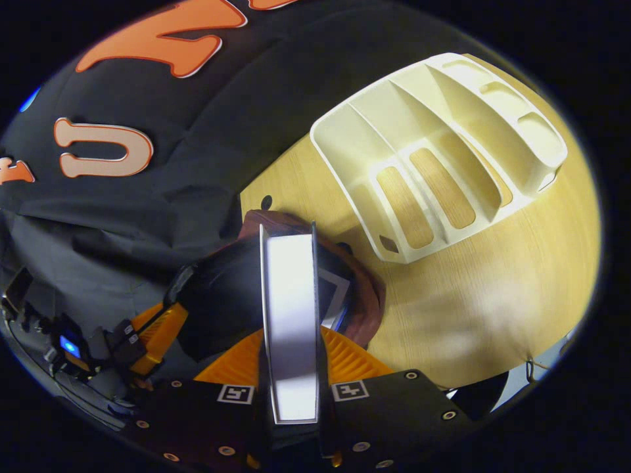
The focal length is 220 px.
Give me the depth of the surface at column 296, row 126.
19.4 in
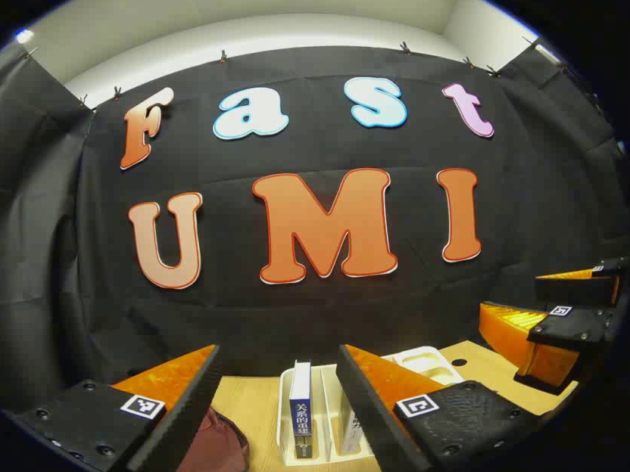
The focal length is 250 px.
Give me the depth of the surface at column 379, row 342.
27.1 in
